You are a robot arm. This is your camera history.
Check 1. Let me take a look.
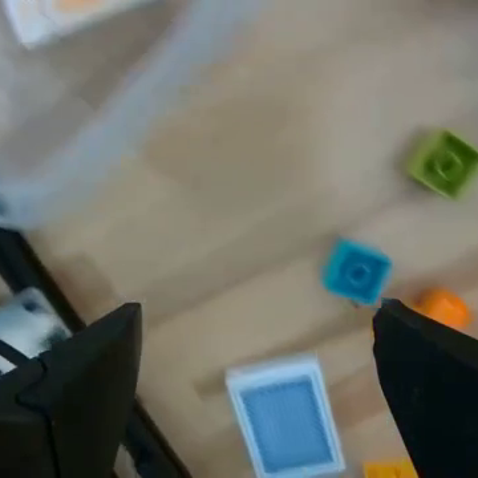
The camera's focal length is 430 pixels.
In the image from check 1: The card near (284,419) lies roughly 23cm from the fingertips.
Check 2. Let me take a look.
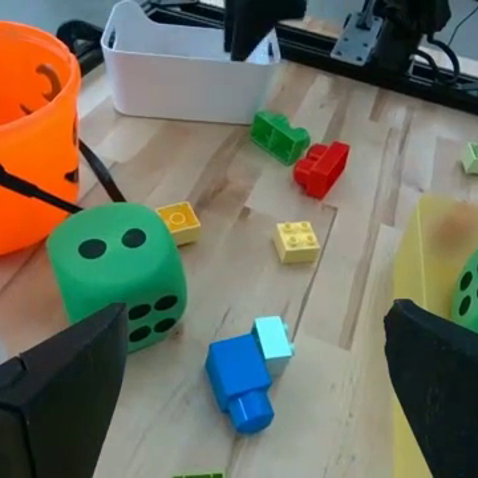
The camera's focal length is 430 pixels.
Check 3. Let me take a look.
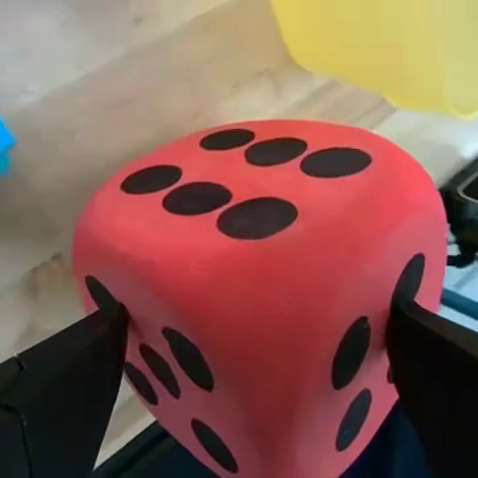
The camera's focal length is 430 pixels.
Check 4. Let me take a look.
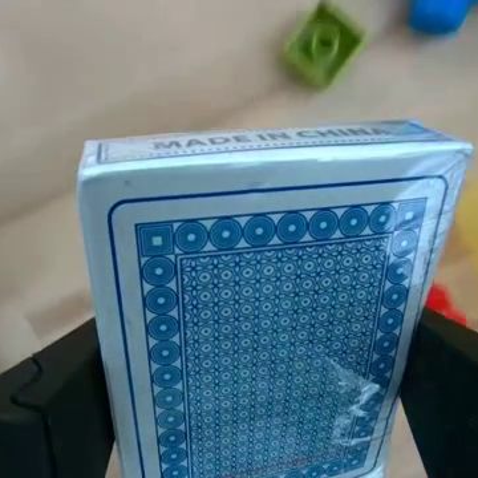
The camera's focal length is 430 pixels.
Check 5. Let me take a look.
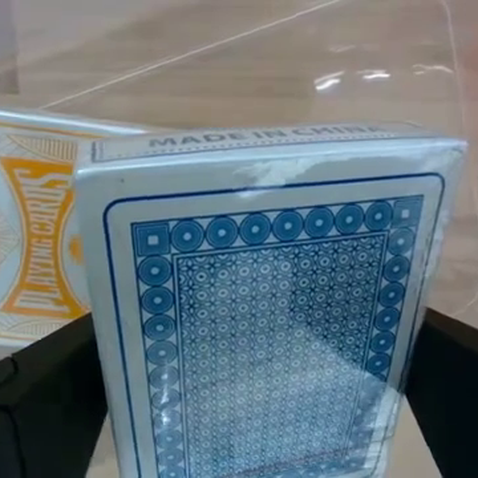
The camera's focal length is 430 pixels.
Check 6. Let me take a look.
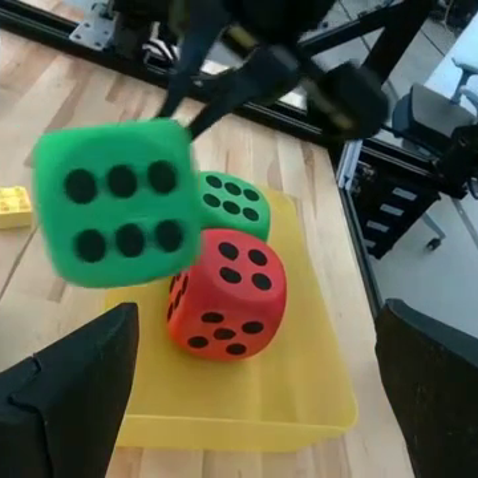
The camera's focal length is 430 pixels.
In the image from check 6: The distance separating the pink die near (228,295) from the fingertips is 20cm.
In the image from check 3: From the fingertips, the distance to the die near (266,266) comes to 3cm.
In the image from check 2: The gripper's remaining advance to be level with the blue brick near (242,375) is 14cm.
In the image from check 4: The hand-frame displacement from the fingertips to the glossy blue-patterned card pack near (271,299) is 0cm to the right, 2cm up and 3cm back.
